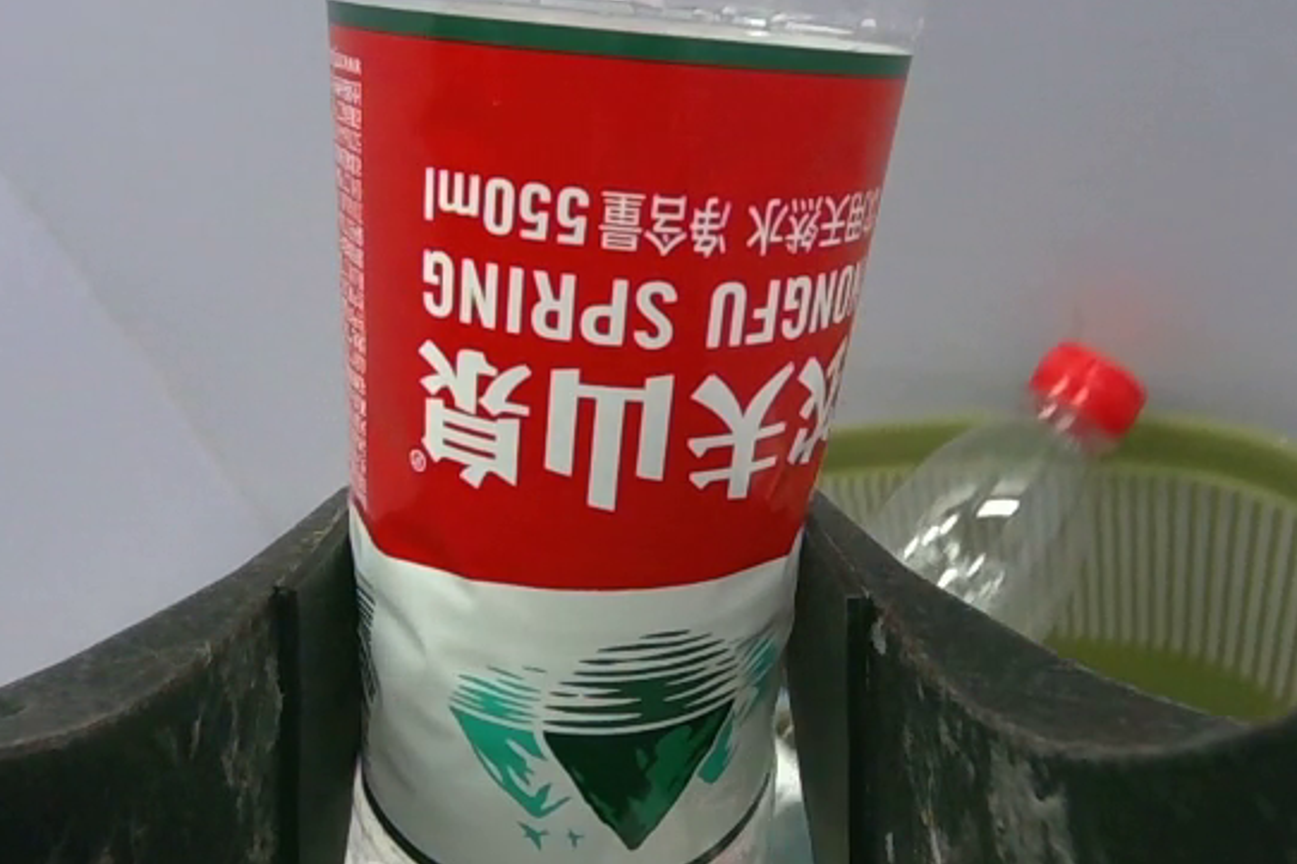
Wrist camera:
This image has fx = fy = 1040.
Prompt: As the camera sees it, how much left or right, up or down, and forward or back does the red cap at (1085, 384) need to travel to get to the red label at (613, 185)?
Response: 13.8 cm left, 1.8 cm up, 21.8 cm back

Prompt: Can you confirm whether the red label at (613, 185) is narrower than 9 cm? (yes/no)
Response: Yes

